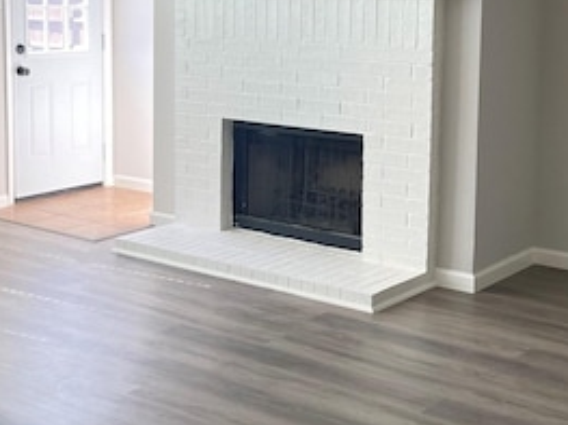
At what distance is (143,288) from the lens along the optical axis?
4.76 metres

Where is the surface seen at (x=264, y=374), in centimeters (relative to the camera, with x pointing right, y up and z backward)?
(-7, -58, -379)

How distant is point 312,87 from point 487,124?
84 centimetres

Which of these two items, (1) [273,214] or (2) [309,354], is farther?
(1) [273,214]

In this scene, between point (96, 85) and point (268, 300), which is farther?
point (96, 85)

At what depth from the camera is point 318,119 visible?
198 inches

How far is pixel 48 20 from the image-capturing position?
6.54 m

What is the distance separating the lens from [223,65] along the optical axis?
528 centimetres

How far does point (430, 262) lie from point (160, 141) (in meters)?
1.70

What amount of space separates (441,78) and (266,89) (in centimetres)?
91

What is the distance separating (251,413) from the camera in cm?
345

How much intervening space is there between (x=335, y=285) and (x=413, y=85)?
3.19ft

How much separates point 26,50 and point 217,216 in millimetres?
1919

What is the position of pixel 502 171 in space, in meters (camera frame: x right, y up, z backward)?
(1.02, 0.20, -4.96)

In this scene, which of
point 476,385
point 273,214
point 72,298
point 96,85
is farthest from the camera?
point 96,85

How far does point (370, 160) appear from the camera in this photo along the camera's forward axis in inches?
193

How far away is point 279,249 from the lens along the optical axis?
17.0 feet

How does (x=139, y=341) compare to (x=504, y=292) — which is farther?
(x=504, y=292)

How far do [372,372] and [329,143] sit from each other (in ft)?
5.16

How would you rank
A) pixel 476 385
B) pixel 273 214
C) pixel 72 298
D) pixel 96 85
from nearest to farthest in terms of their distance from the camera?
pixel 476 385
pixel 72 298
pixel 273 214
pixel 96 85

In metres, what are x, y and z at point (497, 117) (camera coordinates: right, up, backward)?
(0.98, 0.44, -4.86)

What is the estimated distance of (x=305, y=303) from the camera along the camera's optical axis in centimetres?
463

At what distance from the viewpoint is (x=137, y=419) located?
336 centimetres
